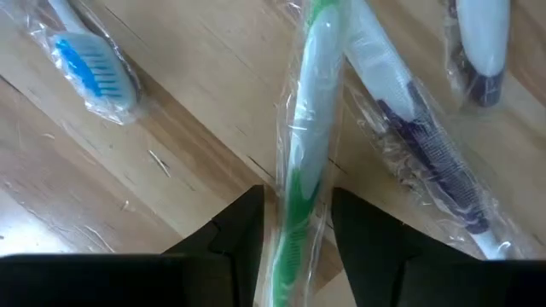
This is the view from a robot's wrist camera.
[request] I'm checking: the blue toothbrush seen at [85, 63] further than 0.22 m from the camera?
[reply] no
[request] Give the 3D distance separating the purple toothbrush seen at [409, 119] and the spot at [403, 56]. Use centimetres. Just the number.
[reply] 2.2
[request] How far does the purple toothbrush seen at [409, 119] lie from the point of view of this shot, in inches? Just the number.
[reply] 3.8
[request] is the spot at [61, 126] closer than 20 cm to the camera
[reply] yes
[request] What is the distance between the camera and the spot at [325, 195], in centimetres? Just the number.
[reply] 10.7
